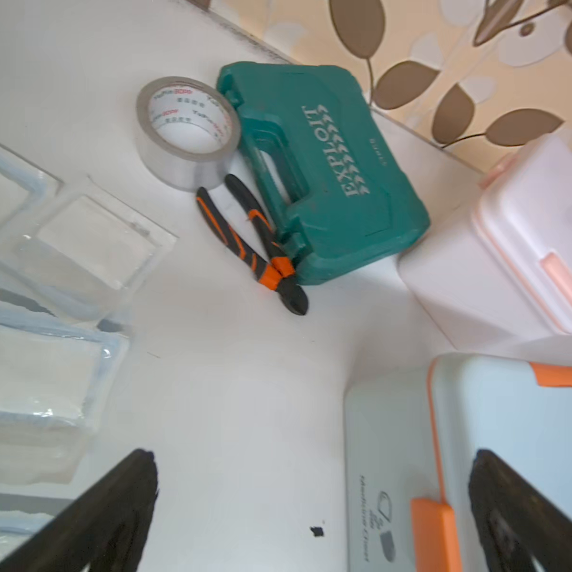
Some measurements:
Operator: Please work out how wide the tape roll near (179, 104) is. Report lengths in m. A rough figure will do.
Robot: roughly 0.09 m
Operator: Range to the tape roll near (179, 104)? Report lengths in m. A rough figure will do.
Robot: Somewhere near 0.33 m.
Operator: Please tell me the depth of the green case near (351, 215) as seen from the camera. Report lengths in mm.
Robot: About 341 mm from the camera.
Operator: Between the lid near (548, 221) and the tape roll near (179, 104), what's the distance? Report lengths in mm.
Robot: 389 mm or so.
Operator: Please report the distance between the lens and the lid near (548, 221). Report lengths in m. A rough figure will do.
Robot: About 0.31 m.
